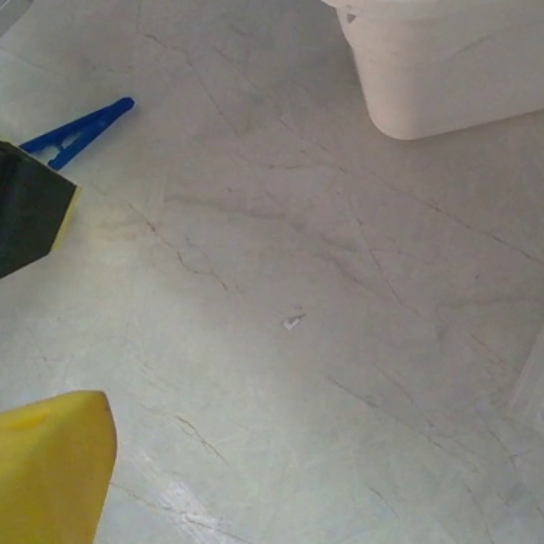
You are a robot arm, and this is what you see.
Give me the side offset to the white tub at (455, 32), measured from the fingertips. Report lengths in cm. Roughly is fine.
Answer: Something like 4 cm to the right.
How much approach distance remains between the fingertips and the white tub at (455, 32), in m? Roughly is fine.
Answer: The white tub at (455, 32): 0.11 m.
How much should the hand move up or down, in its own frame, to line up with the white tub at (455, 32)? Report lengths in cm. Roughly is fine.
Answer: Move the gripper 4 cm up.
